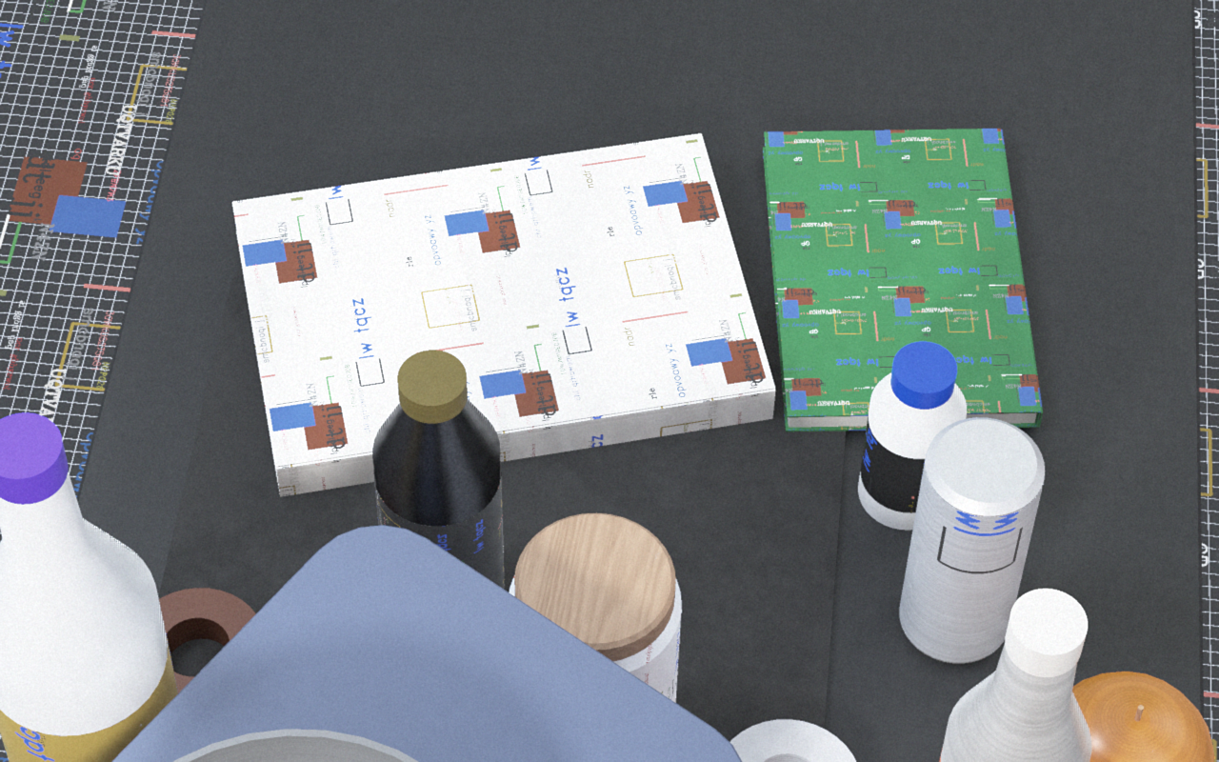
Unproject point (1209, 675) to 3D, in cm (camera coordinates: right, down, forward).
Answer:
(49.2, 24.2, 243.8)

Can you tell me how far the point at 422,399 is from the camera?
4.163 feet

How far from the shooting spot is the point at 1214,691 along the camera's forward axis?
95.63 inches

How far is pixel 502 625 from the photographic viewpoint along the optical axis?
47.71 inches

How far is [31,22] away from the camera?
2850mm

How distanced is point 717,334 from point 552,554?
9.92 inches

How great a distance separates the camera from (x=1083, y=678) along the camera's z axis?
4.607 feet

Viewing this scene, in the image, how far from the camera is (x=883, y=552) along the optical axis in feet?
4.739

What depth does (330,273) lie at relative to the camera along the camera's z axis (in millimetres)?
1506

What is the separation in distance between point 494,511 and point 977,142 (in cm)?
39.2

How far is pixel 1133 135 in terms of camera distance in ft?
5.265

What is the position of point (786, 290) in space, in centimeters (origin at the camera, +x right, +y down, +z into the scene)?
(9.0, -4.6, 151.9)

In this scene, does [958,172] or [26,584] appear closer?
[26,584]

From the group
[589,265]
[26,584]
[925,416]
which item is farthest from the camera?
[589,265]

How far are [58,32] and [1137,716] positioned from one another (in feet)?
5.843

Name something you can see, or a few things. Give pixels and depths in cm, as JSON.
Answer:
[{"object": "bottle", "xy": [441, 465], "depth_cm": 129.4}, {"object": "can", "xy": [970, 538], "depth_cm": 131.8}]

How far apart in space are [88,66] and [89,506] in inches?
56.29

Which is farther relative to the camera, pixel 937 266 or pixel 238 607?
pixel 937 266
